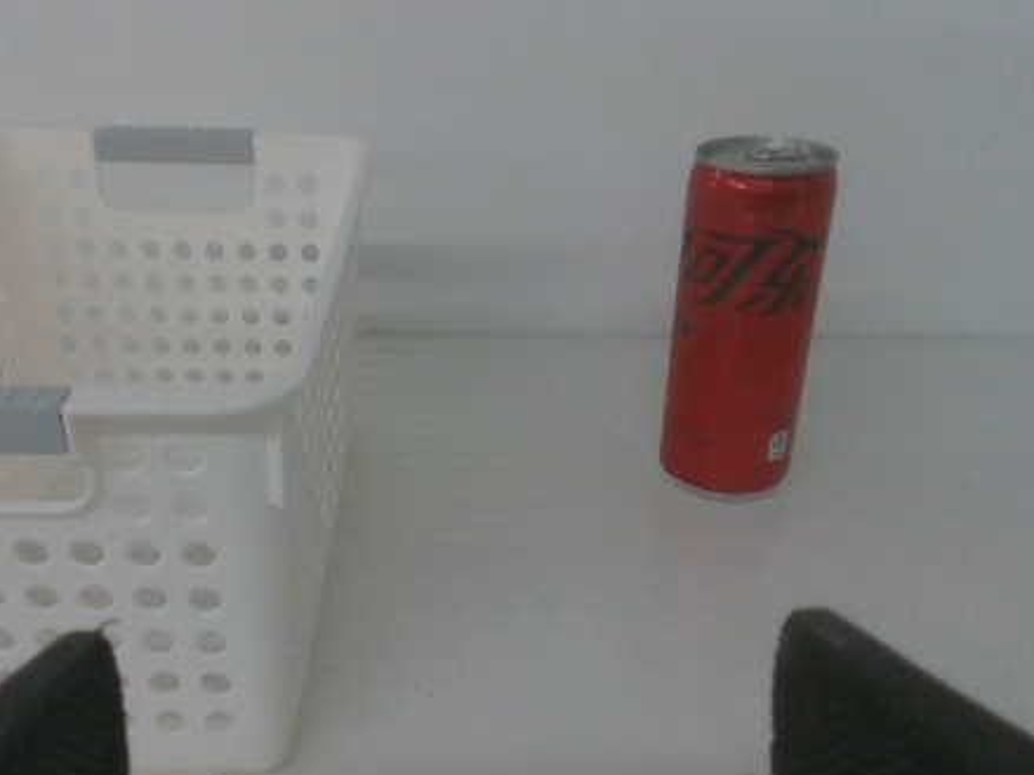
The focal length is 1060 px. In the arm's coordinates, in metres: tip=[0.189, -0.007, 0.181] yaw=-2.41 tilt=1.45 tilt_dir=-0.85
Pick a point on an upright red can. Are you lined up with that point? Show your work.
Upright red can: pixel (745, 316)
Where the gripper would land if lowered vertically: below the picture
Offset right in the picture ≈ 0.129 m
Offset up in the picture ≈ 0.290 m
Picture right, in the arm's axes = (cos(yaw), sin(yaw)) = (cos(-2.41), sin(-2.41)) = (-0.744, -0.668)
Picture up, in the arm's axes = (-sin(yaw), cos(yaw)) = (0.668, -0.744)
Move = offset right × picture right + offset up × picture up = 0.129 × (-0.744, -0.668) + 0.290 × (0.668, -0.744) = (0.098, -0.302) m
New position = tip + move = (0.189, -0.007) + (0.098, -0.302) = (0.287, -0.309) m
Distance to move = √(0.098² + (-0.302)²) = 0.318 m
Lined up (within 0.02 m)? 0.318 ≥ 0.02, so no
